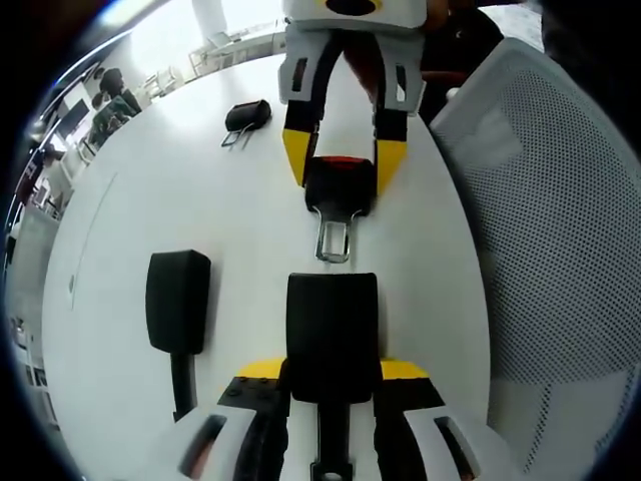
the depth at the spot at pixel (251, 140)?
around 0.198 m
Check whether the distance from the camera to the spot at pixel (491, 293) is below 0.11 m.
no
how far is it the spot at pixel (491, 293) to the spot at pixel (236, 189)
around 0.245 m
Please report how much more distance separates the camera from the spot at pixel (236, 189) than from the spot at pixel (161, 296).
around 0.062 m
What's the distance to the spot at pixel (435, 184) from the camera position?
around 0.168 m
Need depth of the spot at pixel (380, 264) from the camera.
around 0.142 m
Quick one: depth of the spot at pixel (262, 207)?
around 0.163 m
